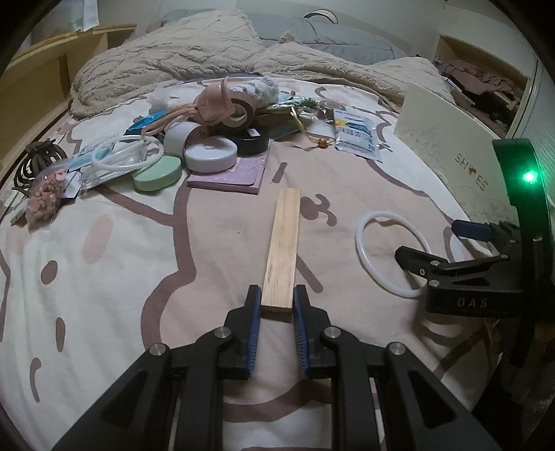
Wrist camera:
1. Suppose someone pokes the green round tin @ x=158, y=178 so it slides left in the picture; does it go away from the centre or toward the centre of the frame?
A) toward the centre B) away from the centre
B
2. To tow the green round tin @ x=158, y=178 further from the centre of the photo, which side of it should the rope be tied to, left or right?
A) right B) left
B
